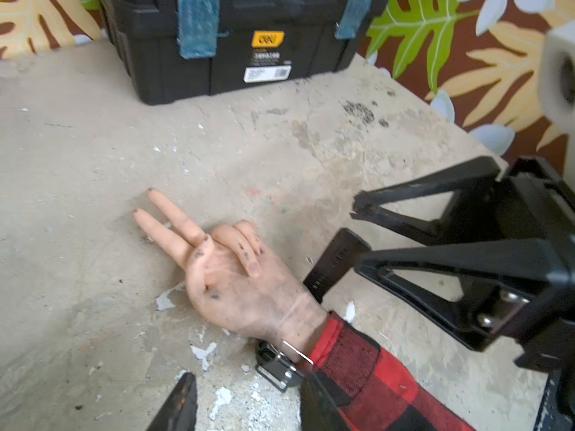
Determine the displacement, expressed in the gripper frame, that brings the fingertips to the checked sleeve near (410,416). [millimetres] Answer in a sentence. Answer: It's 105mm right, 92mm down and 46mm forward.
